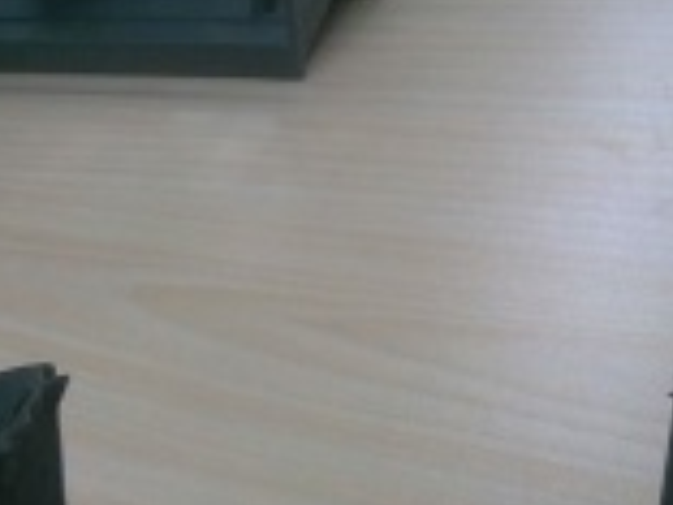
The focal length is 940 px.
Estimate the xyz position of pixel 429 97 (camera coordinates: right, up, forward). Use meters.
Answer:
(0.029, 0.049, 0.312)

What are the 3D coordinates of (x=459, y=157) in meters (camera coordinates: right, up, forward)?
(0.035, 0.026, 0.275)

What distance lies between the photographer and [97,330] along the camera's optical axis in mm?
223

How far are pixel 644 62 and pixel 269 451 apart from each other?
201 mm

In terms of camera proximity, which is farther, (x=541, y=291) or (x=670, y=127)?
(x=670, y=127)

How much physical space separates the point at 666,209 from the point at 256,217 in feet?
0.346

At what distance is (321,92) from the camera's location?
0.324 meters

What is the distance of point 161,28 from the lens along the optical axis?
0.356m

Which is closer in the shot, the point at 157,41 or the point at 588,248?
the point at 588,248

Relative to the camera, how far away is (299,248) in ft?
0.802

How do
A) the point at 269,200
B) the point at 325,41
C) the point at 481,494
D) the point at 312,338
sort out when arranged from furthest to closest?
1. the point at 325,41
2. the point at 269,200
3. the point at 312,338
4. the point at 481,494

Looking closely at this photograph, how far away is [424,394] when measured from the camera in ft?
0.629

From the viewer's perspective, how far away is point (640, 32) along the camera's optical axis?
0.336m

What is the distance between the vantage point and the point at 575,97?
0.984 ft

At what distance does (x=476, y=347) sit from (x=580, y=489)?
4.5 centimetres

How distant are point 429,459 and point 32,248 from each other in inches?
5.45

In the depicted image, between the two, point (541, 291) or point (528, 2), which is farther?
point (528, 2)

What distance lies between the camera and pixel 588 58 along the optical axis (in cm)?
32.3

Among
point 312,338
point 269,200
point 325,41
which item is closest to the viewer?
point 312,338

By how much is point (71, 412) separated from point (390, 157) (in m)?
0.125

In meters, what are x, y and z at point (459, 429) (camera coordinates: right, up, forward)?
(0.024, -0.035, 0.183)

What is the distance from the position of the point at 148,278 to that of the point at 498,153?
4.20 inches

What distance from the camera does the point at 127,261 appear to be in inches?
9.78
